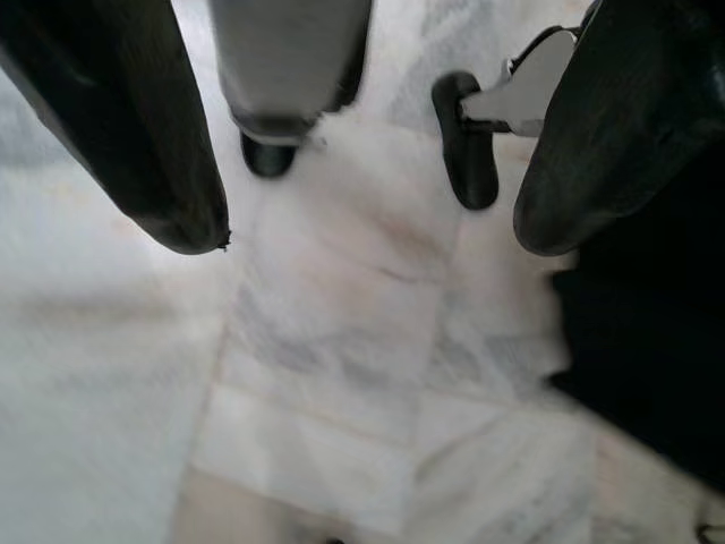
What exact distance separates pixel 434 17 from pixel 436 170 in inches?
7.95

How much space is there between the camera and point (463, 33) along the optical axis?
60.9cm

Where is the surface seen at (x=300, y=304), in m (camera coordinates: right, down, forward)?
(-0.079, 0.028, 0.579)

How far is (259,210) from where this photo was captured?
0.566 metres

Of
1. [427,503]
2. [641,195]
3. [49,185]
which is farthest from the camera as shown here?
[427,503]

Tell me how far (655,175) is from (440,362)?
1.868 feet

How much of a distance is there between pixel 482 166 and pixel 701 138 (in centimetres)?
54.2

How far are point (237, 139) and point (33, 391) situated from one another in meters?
0.380

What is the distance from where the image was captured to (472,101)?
527 millimetres

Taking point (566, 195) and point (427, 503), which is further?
point (427, 503)

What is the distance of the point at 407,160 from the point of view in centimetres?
60.0

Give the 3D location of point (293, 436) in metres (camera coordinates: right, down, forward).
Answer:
(-0.088, 0.199, 0.578)

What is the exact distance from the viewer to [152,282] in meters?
0.543

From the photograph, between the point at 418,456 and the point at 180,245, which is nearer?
the point at 180,245

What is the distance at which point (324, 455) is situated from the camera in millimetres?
586

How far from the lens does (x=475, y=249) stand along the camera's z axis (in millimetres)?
627

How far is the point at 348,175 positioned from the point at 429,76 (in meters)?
0.175

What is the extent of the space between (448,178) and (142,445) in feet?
1.695

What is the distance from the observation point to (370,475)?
0.599 meters

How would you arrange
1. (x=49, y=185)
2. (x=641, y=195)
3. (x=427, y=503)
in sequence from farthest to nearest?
(x=427, y=503) → (x=49, y=185) → (x=641, y=195)

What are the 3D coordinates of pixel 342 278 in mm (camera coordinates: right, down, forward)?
(-25, -5, 589)

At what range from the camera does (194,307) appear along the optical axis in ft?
1.813

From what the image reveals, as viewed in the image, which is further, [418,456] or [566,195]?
[418,456]
